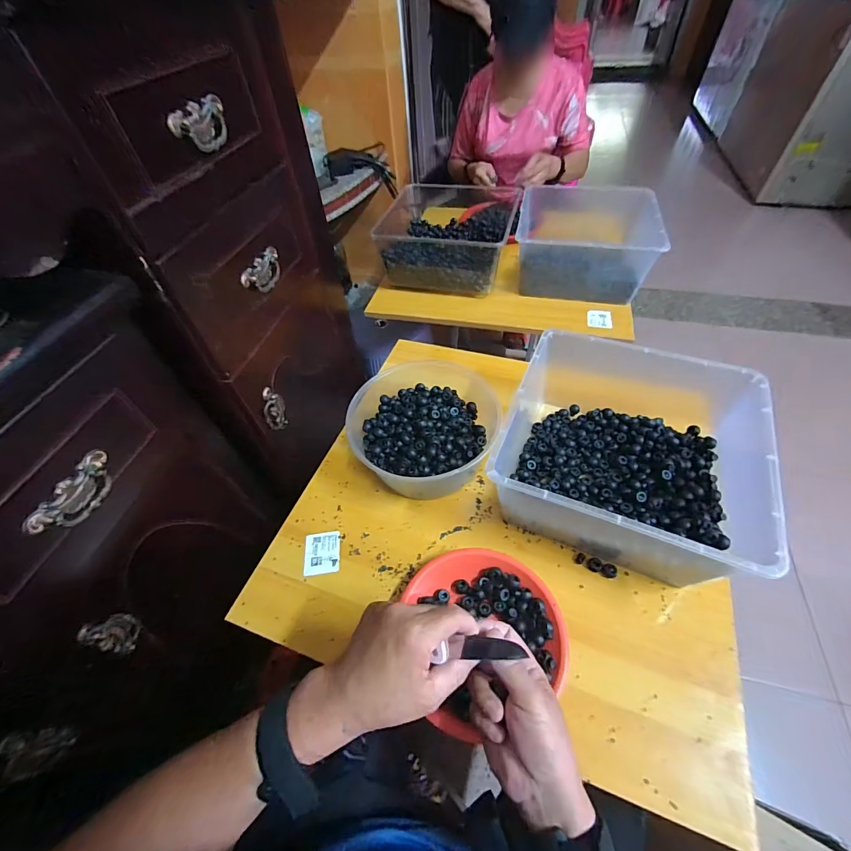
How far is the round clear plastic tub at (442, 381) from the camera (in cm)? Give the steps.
Edge pixels: (344, 428), (500, 428)
Actual size ≈ 26.1 cm
Size in the image = 500 − 344 = 156 px
Focal length ≈ 380 px
Distance from the camera = focal length × actual size / size in the image = 380 × 26.1 / 156 = 63.6 cm
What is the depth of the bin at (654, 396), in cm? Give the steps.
Edge pixels: (485, 468), (780, 468)
Actual size ≈ 42.8 cm
Size in the image = 780 − 485 = 295 px
Distance from the camera = focal length × actual size / size in the image = 380 × 42.8 / 295 = 55.1 cm
